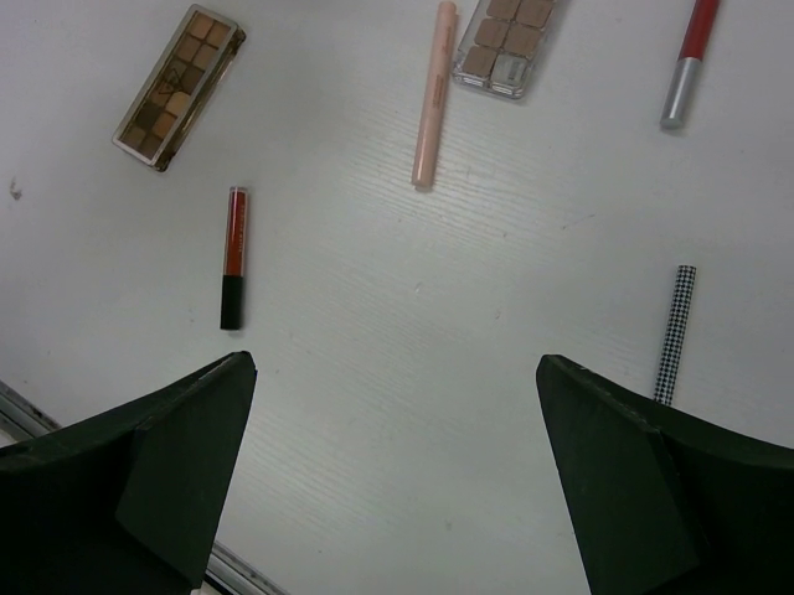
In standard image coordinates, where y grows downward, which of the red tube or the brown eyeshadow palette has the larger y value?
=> The red tube.
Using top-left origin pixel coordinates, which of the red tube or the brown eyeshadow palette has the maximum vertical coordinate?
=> The red tube.
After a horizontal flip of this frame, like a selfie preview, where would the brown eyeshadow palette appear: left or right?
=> Right.
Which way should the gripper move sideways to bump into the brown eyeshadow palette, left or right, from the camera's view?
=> Left.
